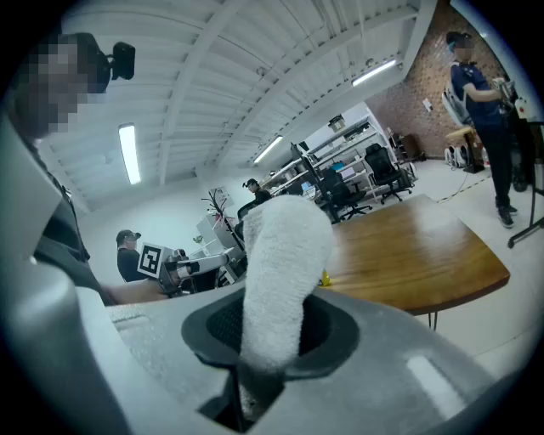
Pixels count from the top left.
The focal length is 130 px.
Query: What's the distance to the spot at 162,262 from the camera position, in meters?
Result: Roughly 0.199 m
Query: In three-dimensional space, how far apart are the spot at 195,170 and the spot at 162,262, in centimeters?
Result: Roughly 354.9 cm
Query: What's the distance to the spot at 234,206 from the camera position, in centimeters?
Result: Roughly 329.0 cm
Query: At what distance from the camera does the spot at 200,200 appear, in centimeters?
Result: Roughly 285.5 cm
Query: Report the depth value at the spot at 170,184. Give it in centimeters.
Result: Roughly 250.4 cm
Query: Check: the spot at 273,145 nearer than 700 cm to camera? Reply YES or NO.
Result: YES
